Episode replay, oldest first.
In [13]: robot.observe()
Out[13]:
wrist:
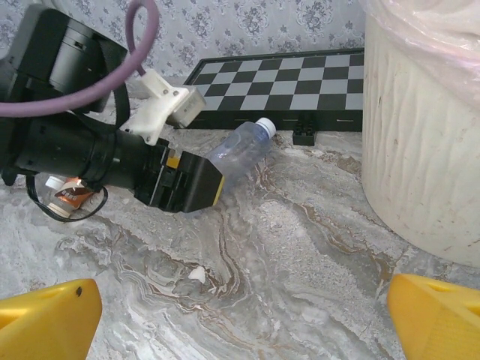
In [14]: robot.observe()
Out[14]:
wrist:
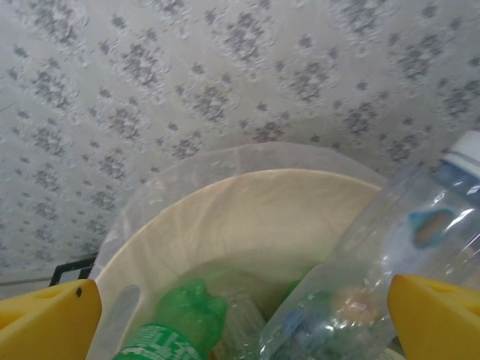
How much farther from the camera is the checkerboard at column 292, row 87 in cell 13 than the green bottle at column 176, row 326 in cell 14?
9.7 inches.
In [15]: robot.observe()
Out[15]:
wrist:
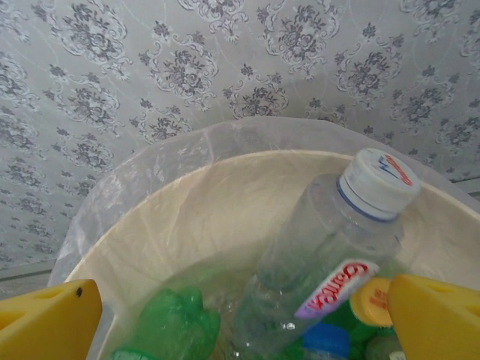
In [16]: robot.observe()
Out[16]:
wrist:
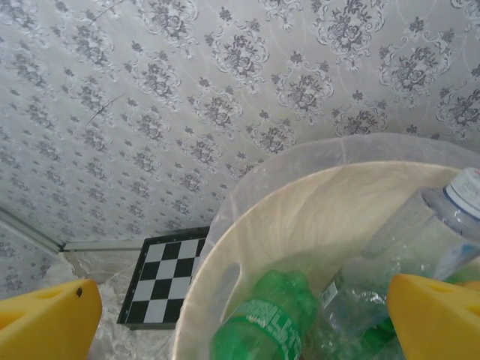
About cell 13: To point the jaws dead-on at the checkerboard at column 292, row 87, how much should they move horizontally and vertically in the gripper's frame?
3.3 inches to the right, 0.2 inches up.
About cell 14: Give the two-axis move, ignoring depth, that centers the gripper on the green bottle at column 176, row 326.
2.0 inches to the left, 5.1 inches down.
